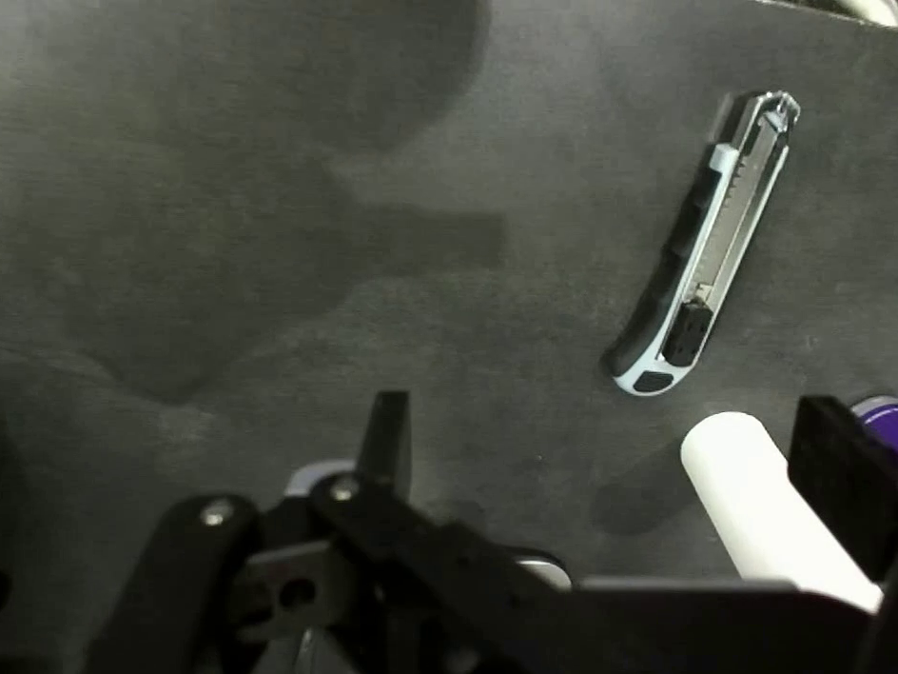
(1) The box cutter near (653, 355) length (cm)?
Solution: ~16.0 centimetres
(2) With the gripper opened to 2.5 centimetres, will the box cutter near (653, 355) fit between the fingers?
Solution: no
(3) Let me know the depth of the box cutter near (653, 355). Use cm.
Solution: ~36.6 centimetres
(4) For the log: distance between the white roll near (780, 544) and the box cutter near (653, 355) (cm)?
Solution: ~10.9 centimetres
